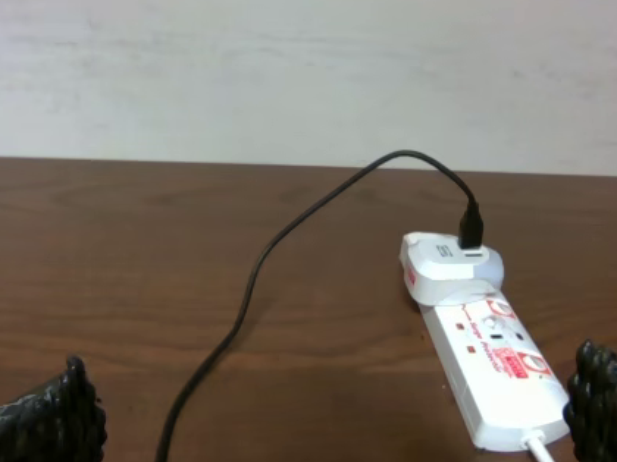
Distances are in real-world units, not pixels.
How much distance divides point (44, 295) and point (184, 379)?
14.9 cm

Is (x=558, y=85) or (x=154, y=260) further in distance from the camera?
(x=558, y=85)

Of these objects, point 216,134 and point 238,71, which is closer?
point 238,71

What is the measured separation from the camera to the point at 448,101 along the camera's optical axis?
584 millimetres

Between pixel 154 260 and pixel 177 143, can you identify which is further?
pixel 177 143

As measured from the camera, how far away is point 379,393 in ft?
0.99

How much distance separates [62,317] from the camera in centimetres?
35.4

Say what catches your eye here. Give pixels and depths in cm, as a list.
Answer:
- socket [498,363]: 29.1 cm

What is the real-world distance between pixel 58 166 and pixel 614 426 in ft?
2.04

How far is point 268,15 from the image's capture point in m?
0.53

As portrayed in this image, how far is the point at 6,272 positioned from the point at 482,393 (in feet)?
1.24

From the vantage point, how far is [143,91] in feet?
1.85

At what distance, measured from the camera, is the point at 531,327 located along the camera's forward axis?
0.36m

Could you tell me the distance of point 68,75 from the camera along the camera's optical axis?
551mm

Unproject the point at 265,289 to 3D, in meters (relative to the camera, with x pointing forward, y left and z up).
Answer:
(0.393, 0.035, -0.048)

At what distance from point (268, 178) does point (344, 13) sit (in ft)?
0.67

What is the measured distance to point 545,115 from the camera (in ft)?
1.96

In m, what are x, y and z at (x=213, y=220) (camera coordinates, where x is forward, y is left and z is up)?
(0.486, 0.095, 0.010)
